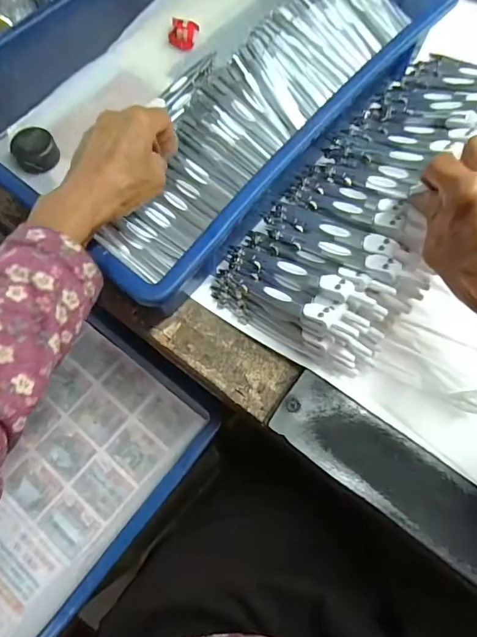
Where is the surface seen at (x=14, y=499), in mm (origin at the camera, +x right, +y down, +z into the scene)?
(-241, 195, 467)

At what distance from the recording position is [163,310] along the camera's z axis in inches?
13.77

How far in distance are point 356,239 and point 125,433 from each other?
336mm

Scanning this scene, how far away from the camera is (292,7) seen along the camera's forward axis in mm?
413

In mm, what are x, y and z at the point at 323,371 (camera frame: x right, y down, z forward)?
(65, 41, 333)

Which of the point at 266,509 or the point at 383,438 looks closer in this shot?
the point at 383,438

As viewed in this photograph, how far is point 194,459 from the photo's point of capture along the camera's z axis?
0.42m

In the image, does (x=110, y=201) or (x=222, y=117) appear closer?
(x=110, y=201)

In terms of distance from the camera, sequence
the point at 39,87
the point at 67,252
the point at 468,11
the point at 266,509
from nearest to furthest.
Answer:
the point at 67,252
the point at 266,509
the point at 39,87
the point at 468,11

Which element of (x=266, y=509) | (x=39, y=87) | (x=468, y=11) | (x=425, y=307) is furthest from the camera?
(x=468, y=11)

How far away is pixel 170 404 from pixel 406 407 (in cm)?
27.5

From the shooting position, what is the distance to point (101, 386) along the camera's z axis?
20.19 inches

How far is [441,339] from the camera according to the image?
13.58 inches

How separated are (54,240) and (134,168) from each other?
3.03 inches

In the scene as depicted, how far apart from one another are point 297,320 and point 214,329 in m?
0.08

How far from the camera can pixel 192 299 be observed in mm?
366

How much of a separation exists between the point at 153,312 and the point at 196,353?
0.05 m

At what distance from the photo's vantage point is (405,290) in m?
0.32

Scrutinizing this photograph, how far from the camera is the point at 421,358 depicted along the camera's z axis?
13.06 inches

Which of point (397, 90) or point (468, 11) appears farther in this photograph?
point (468, 11)

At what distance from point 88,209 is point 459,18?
51.7 cm

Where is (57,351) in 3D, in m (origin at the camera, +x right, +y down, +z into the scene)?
(-0.105, 0.019, 0.252)

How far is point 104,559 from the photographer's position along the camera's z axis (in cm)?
38.6
